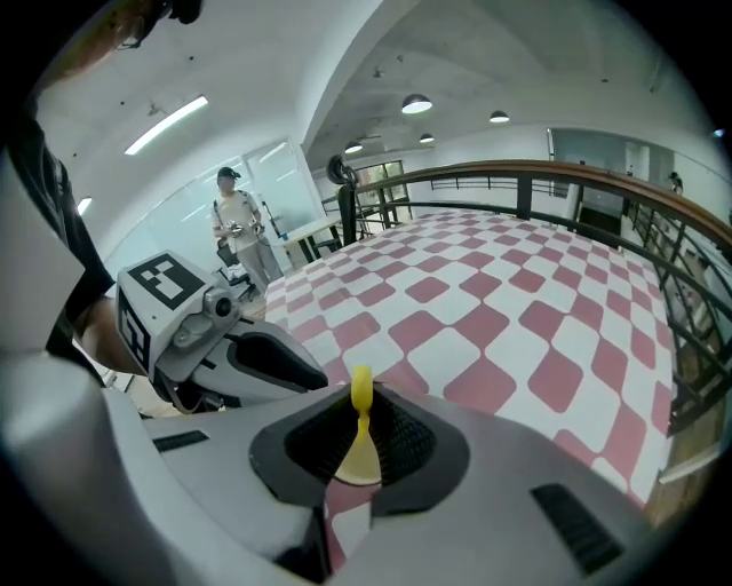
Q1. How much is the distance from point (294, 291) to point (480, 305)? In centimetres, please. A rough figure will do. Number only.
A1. 50

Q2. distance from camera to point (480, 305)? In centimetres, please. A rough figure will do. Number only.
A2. 28

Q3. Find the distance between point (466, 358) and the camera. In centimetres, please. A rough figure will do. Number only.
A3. 21

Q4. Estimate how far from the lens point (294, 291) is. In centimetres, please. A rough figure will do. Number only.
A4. 52

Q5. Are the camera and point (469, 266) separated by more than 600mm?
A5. No.

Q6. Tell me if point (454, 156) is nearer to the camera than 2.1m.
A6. No.

